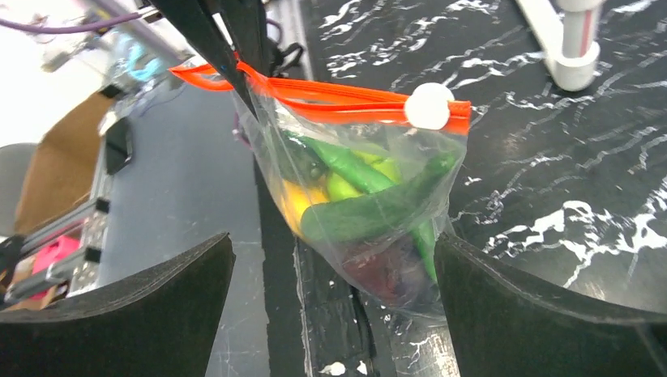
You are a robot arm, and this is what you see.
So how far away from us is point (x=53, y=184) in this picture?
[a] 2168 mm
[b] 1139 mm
b
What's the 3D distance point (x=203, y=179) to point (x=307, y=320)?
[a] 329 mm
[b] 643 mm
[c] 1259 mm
a
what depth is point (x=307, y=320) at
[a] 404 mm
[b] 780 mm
a
